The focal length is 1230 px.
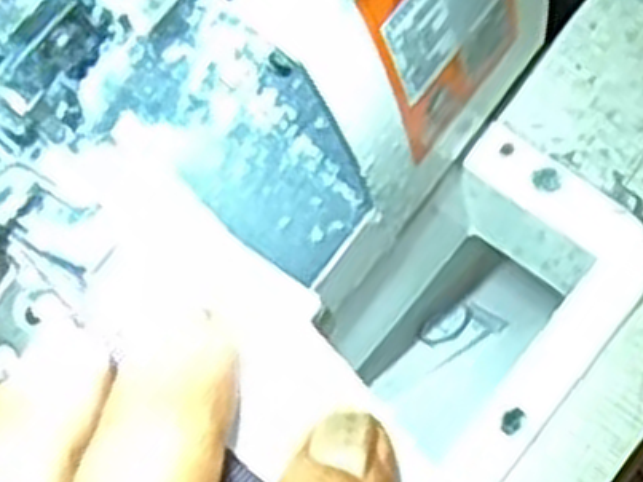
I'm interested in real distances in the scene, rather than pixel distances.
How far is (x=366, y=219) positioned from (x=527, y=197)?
0.198ft

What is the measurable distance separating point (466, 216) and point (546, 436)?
8.8 cm

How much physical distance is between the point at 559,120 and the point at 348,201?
0.085m

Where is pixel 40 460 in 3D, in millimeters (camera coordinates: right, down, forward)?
(-44, 35, 202)

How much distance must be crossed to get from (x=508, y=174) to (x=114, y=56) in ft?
0.437

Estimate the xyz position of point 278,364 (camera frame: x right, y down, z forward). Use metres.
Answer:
(-0.007, 0.022, 0.223)

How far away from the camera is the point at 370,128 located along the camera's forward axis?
278mm

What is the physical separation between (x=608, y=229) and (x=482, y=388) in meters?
0.115

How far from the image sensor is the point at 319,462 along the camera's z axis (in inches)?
8.23

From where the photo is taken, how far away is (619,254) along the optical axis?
32.6 cm

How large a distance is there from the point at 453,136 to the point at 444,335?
0.343 ft

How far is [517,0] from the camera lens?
0.995ft

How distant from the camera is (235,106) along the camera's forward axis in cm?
27.0

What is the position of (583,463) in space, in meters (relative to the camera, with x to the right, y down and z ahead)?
(0.067, 0.057, 0.309)

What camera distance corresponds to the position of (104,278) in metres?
0.230

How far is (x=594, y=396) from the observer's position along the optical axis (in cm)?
31.5

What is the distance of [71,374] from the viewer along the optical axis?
217mm

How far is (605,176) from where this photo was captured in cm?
33.7
